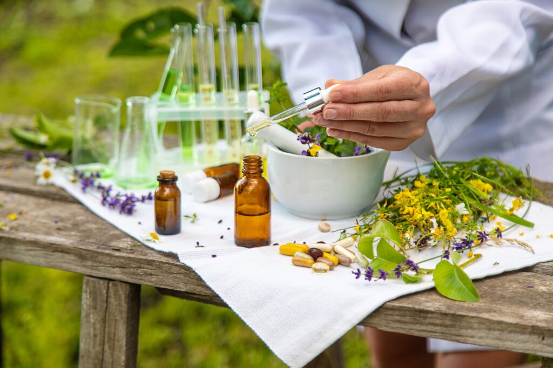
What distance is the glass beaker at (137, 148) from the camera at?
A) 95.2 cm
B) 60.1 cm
A) 95.2 cm
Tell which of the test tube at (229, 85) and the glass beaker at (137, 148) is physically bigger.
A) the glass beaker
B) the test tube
B) the test tube
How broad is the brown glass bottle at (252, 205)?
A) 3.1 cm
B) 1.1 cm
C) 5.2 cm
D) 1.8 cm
A) 3.1 cm
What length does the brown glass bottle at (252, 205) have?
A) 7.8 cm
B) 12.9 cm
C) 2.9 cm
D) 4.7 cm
A) 7.8 cm
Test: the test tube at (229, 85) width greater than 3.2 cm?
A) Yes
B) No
B) No
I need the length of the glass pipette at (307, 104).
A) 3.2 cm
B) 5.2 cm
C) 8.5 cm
C) 8.5 cm
